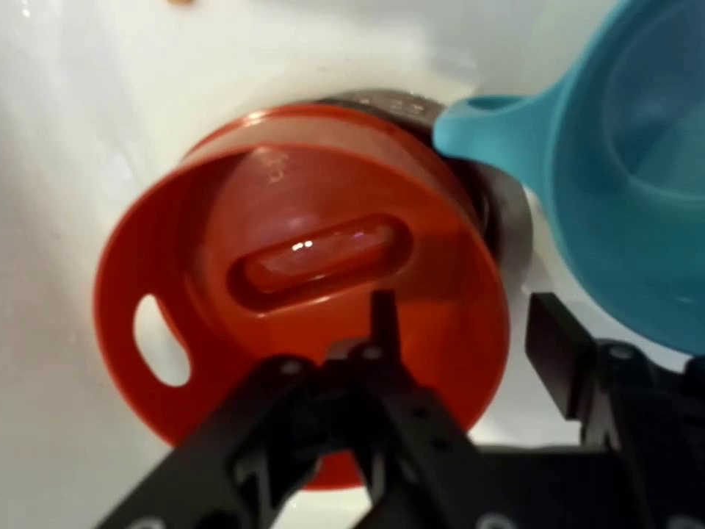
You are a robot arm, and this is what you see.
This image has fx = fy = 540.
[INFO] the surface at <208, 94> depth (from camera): 19.3 cm
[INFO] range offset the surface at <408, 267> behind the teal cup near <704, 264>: 4.7 cm
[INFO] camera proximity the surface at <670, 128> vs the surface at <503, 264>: The surface at <670, 128>
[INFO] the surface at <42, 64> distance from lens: 19.6 cm
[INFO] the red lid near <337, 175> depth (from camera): 18.7 cm
